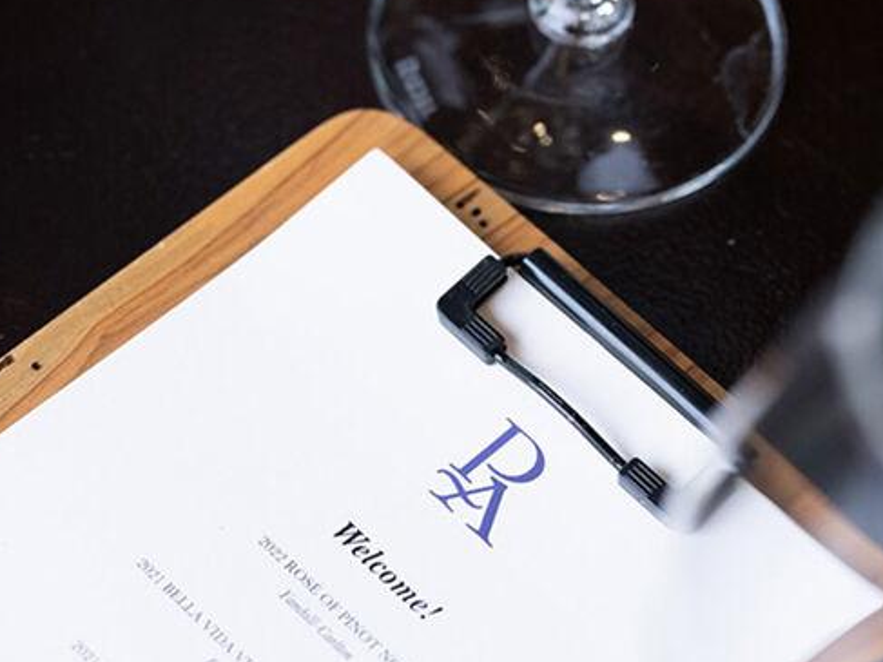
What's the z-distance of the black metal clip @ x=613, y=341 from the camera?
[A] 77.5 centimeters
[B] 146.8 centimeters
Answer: A
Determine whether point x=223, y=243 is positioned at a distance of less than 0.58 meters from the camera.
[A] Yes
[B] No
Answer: B
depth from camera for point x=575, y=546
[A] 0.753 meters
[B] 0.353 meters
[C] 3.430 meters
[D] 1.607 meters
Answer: A
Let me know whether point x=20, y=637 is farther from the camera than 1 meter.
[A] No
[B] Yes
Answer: A
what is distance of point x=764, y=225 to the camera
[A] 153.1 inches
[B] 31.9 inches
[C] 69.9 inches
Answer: B
